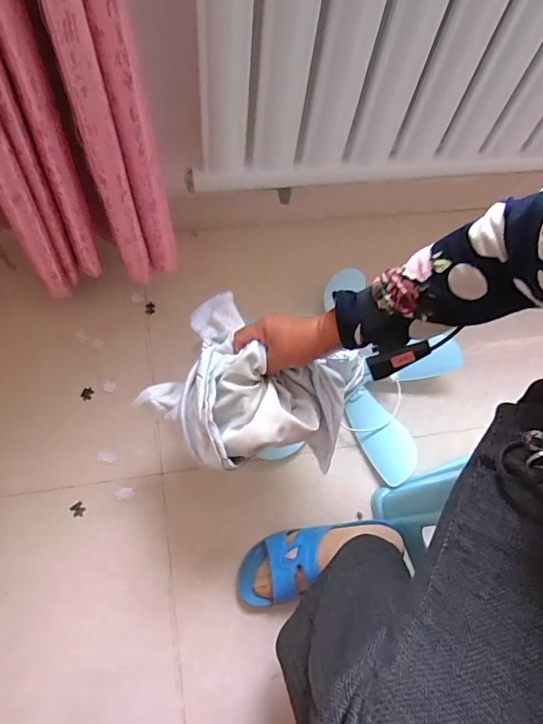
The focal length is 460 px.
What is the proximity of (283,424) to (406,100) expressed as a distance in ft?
2.280

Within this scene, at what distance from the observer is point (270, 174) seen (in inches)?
30.51

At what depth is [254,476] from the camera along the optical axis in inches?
29.25

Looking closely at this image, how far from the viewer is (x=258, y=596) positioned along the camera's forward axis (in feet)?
2.123

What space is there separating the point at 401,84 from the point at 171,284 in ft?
1.803

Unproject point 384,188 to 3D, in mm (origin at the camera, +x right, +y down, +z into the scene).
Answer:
(225, -343, 966)

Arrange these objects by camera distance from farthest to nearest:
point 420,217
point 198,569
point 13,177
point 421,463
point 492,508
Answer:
1. point 420,217
2. point 421,463
3. point 198,569
4. point 13,177
5. point 492,508

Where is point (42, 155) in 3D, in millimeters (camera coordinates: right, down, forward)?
(-273, -241, 551)

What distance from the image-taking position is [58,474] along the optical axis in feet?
2.329

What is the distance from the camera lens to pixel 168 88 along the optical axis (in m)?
0.642

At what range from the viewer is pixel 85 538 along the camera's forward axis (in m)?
0.669

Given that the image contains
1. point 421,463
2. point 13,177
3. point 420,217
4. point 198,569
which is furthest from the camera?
point 420,217

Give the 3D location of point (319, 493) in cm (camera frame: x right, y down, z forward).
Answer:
(7.6, 21.9, 74.5)

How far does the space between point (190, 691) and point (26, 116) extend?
0.740 meters

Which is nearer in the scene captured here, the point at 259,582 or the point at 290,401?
the point at 290,401

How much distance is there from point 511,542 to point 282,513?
46.6 centimetres

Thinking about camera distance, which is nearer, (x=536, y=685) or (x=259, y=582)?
(x=536, y=685)

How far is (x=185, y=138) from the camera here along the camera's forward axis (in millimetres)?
707

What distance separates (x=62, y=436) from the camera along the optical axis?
2.415ft

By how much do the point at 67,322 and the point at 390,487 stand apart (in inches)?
24.43

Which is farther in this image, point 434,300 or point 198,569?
point 198,569

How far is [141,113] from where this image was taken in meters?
0.537

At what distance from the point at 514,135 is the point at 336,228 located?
34.6 cm
